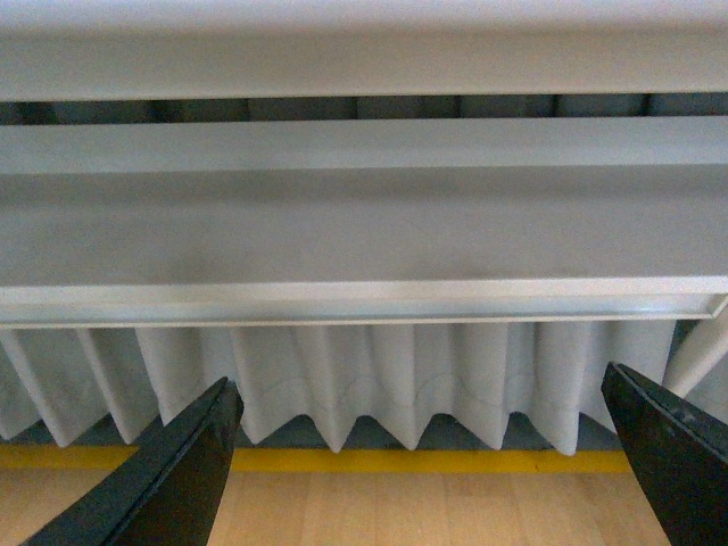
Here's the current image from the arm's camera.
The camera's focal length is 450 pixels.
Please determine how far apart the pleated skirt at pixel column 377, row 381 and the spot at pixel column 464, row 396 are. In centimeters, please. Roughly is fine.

About 16 cm.

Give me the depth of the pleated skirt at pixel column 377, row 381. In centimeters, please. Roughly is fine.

It's roughly 84 cm from the lens.

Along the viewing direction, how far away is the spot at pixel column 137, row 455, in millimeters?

About 76 mm.

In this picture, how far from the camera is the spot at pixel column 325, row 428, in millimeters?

The spot at pixel column 325, row 428 sits about 777 mm away.

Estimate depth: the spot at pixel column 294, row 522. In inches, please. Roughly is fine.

Somewhere near 29 in.

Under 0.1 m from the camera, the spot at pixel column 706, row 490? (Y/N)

Y

